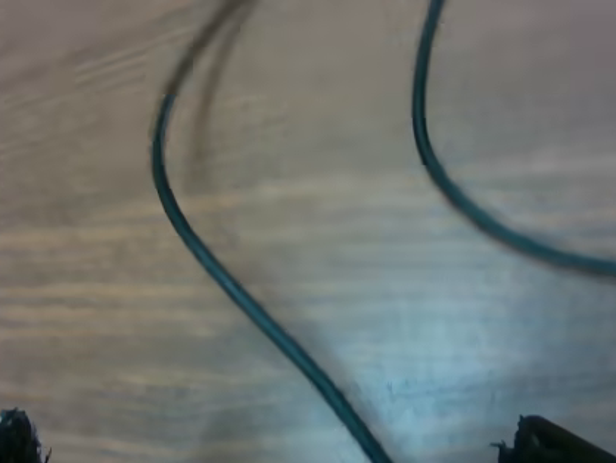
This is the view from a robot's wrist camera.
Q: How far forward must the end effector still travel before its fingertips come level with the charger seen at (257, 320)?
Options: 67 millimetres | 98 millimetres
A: 67 millimetres
